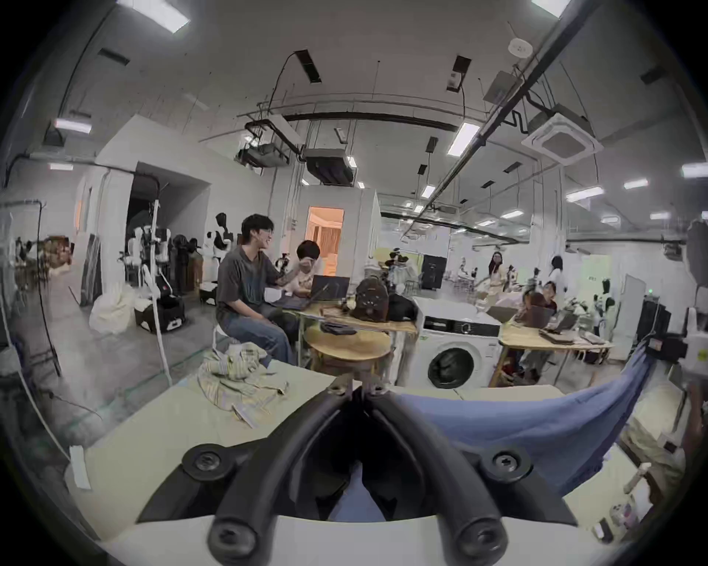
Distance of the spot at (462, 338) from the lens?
About 1.23 m.

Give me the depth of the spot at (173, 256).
About 3.18 m.

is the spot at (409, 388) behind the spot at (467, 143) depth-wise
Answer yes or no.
No.

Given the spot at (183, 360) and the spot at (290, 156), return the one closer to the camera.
The spot at (183, 360).

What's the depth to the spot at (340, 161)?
About 4.53 m.

